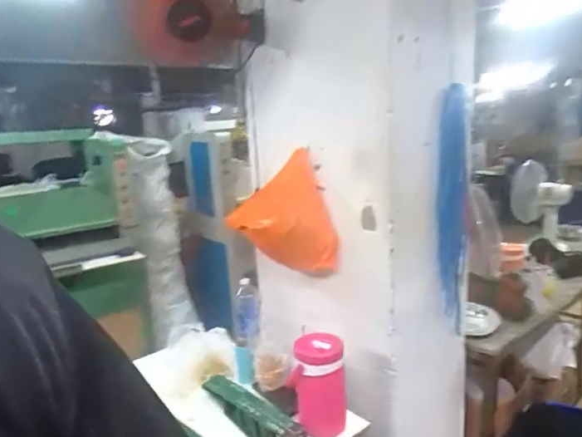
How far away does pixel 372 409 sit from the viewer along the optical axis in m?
1.51

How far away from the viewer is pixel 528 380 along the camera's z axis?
197.1 cm

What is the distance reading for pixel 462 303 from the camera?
63.13 inches

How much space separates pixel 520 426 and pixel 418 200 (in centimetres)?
113.5

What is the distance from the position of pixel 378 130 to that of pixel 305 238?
0.39 meters

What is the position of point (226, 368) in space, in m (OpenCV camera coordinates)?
(-0.228, 0.528, 1.627)

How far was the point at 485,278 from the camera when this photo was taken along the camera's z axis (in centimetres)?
183.8

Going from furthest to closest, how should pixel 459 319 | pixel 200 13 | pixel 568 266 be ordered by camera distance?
pixel 568 266
pixel 459 319
pixel 200 13

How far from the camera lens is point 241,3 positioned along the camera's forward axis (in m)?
1.59

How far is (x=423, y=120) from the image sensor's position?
1.27 meters

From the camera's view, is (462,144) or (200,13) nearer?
(200,13)

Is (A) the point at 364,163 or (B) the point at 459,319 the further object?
(B) the point at 459,319

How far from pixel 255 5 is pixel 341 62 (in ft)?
1.28

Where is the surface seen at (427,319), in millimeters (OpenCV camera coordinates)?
(472, 349, 1602)

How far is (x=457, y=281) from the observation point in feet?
5.01

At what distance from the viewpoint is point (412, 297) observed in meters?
1.55

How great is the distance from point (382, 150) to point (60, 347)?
1.26 meters

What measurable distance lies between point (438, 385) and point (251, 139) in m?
1.19

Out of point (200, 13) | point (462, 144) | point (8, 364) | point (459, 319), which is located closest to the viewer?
point (8, 364)

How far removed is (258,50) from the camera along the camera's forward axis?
1.68 metres

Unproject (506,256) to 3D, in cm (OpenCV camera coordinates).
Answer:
(91.3, 16.0, 196.4)

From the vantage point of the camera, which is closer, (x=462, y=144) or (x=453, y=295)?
(x=462, y=144)

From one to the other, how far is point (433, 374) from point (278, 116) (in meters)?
1.12
